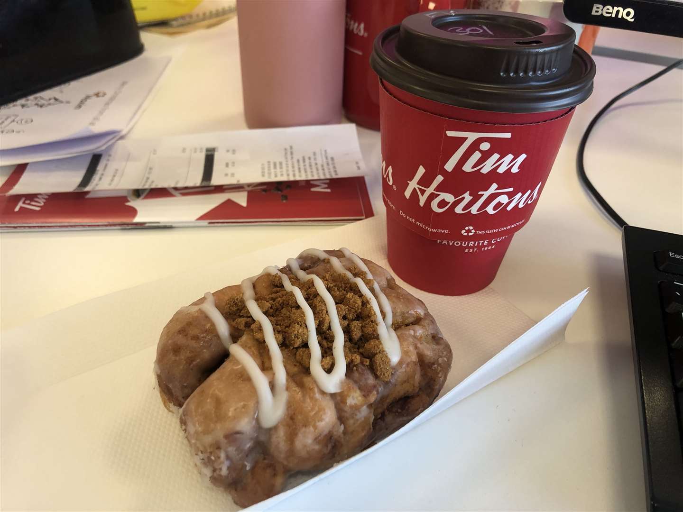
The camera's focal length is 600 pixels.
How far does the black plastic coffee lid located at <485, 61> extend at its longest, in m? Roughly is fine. 0.09 m
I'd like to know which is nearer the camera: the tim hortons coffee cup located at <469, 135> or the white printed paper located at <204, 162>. the tim hortons coffee cup
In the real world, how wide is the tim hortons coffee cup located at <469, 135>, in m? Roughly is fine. 0.07 m
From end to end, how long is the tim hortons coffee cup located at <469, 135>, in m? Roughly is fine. 0.12 m
